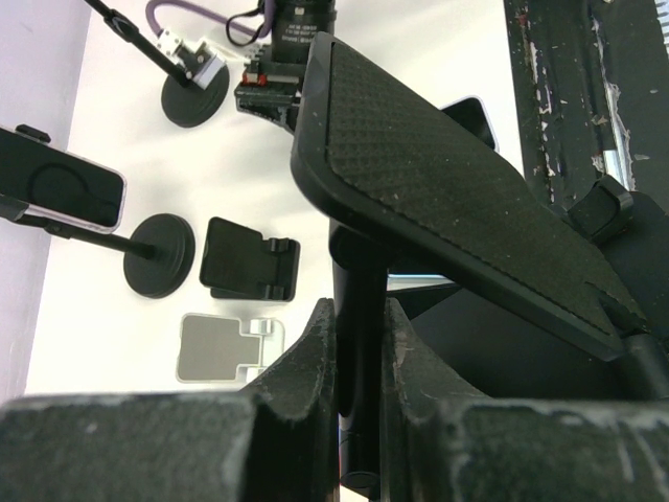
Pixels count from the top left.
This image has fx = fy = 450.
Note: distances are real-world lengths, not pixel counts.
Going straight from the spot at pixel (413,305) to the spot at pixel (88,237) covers 36.3 centimeters.
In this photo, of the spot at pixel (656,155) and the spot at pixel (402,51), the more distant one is the spot at pixel (402,51).
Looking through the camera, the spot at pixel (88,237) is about 51.7 centimeters away.
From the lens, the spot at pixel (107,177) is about 48.7 centimeters away.
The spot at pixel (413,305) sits 42.7 centimeters from the camera.
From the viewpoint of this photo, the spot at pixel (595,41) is 41.3 centimeters away.
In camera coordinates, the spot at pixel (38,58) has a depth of 76.9 centimeters.
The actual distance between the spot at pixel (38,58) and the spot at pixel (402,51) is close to 62.0 centimeters.
